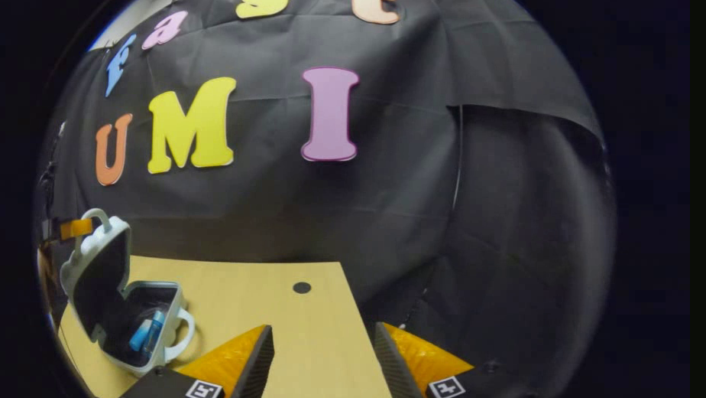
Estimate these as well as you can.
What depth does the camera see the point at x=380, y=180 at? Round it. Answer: 81 cm
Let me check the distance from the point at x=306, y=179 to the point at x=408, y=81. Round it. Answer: 51 cm
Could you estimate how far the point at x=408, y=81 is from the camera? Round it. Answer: 76 cm
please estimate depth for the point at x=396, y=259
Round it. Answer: 91 cm
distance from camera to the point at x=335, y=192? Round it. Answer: 78 cm
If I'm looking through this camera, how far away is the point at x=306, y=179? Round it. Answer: 75 cm
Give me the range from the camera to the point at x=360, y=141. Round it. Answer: 76 cm
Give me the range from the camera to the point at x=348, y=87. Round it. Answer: 69 cm
